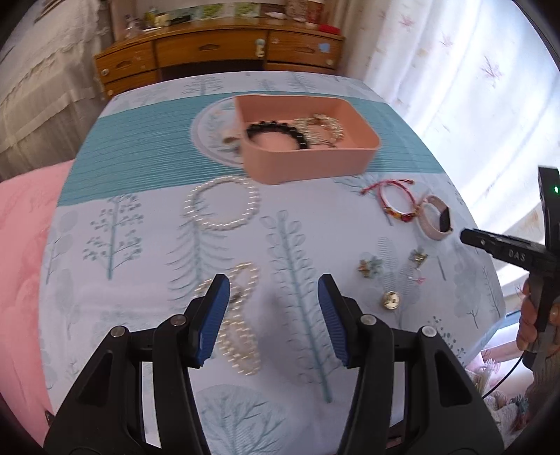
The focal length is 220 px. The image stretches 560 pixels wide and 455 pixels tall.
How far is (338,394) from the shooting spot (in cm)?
13.4

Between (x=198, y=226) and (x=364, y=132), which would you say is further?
(x=364, y=132)

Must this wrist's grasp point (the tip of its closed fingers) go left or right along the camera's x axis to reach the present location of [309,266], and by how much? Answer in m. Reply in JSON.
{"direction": "right", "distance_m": 0.032}

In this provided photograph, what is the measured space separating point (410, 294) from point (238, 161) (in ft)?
0.825

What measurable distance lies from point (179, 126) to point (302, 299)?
0.297m

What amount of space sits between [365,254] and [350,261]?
21mm

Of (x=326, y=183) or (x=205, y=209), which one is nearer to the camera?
(x=205, y=209)

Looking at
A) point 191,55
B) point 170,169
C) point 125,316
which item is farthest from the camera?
point 191,55

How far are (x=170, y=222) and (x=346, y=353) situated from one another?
0.652 ft

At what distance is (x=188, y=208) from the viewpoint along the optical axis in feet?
0.705

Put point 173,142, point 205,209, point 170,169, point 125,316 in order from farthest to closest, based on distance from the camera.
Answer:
point 173,142 > point 170,169 > point 205,209 > point 125,316

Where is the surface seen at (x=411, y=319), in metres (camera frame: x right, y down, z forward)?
(0.141, 0.102, 0.172)

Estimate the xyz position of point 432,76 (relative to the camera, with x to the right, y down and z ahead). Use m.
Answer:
(0.426, -0.388, 0.365)

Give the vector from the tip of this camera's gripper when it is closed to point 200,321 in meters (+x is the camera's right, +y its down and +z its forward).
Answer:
(-0.029, 0.005, -0.056)

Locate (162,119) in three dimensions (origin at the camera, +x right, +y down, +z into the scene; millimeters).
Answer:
(-189, -170, 299)

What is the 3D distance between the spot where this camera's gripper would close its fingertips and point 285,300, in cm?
5.9

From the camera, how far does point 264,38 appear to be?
66.5 centimetres

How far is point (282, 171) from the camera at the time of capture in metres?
0.225

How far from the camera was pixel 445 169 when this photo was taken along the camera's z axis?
0.395 metres

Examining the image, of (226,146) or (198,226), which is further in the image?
(226,146)

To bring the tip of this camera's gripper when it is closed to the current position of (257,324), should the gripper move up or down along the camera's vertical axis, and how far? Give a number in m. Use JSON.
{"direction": "down", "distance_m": 0.052}

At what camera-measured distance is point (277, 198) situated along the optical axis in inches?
9.13

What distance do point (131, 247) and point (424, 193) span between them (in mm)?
388

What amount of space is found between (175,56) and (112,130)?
2.263ft

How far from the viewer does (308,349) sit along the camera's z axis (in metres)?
0.156

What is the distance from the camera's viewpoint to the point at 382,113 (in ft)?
1.243

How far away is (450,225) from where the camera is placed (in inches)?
8.24
